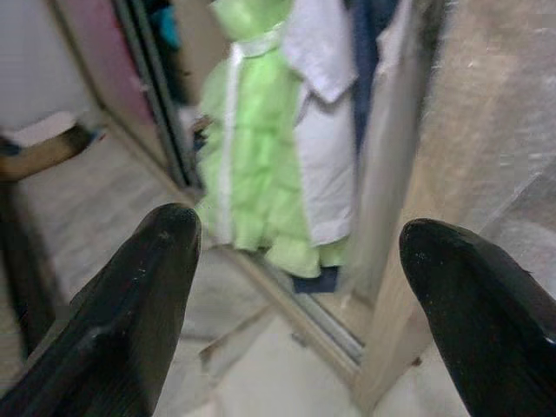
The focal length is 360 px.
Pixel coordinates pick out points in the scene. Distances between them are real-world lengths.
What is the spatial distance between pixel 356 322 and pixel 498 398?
674 millimetres

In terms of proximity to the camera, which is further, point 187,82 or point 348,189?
point 187,82

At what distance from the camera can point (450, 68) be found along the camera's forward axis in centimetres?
22.9

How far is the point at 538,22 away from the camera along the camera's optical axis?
0.579 feet

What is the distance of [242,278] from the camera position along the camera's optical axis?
95.8 cm

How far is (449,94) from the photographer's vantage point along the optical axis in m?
0.238

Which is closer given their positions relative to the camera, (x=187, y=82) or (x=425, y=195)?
(x=425, y=195)

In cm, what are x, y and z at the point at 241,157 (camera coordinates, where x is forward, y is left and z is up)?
(67.7, 7.4, 9.8)

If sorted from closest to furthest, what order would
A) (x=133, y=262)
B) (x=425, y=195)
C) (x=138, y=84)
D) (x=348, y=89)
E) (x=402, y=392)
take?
1. (x=133, y=262)
2. (x=425, y=195)
3. (x=348, y=89)
4. (x=402, y=392)
5. (x=138, y=84)

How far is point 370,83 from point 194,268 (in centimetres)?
36.5

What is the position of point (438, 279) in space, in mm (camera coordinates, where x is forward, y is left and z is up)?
(84, -38, -17)

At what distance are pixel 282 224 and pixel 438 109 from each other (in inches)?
16.25

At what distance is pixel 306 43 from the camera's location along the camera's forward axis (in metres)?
0.425

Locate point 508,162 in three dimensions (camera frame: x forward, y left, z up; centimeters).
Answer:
(25.4, -16.5, 3.4)

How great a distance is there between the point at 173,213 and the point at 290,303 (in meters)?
0.767

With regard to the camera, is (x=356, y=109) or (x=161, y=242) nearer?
(x=161, y=242)

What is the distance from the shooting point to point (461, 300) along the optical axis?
0.074 metres

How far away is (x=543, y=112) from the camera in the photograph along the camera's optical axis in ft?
0.740

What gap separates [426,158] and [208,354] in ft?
2.397

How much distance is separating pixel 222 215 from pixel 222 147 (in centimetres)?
15.1

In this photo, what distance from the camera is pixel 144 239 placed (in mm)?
75

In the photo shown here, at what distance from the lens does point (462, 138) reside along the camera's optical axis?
0.247 metres

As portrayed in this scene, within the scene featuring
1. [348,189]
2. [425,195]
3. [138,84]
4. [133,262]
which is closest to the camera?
[133,262]
